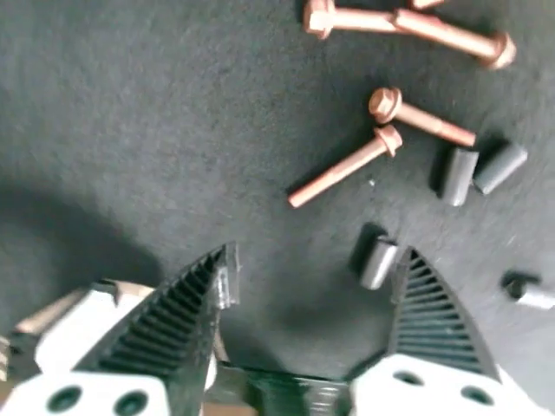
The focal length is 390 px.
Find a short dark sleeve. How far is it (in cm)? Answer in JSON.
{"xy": [377, 263], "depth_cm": 25.2}
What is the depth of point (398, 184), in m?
0.238
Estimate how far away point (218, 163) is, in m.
0.228
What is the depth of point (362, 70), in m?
0.216
